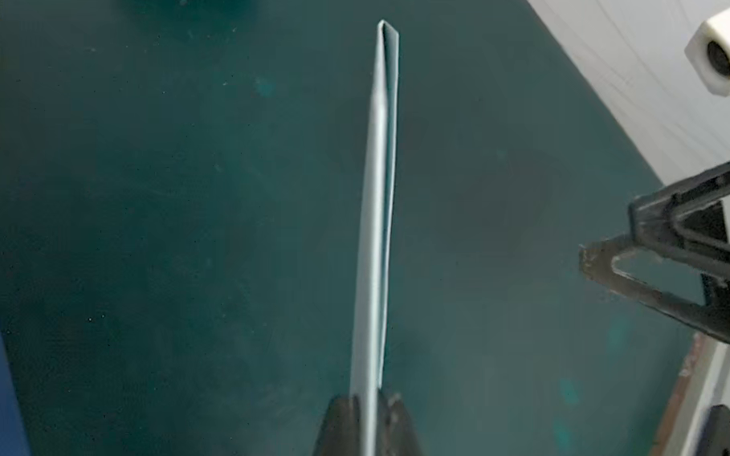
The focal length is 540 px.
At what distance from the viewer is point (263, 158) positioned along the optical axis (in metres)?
0.321

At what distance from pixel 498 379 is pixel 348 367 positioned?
0.350ft

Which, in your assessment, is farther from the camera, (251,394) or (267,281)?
(267,281)

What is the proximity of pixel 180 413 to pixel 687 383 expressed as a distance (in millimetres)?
397

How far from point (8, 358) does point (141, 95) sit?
0.135 meters

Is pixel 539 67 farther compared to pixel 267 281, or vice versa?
pixel 539 67

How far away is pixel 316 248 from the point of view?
1.046 ft

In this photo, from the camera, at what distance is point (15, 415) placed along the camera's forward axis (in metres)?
0.222

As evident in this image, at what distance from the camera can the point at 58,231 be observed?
9.85 inches

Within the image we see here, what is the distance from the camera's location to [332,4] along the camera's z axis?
0.403 metres

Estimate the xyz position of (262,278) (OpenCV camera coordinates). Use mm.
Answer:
(-54, 22, 295)

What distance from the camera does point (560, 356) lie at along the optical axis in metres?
0.393

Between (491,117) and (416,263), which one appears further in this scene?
(491,117)

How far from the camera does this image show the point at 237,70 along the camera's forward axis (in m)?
0.333

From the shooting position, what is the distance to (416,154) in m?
0.390

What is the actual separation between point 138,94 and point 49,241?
0.088 metres

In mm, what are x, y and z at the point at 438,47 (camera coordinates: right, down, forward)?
(64, -149, 453)

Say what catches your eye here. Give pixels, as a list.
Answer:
- envelope (380,204)
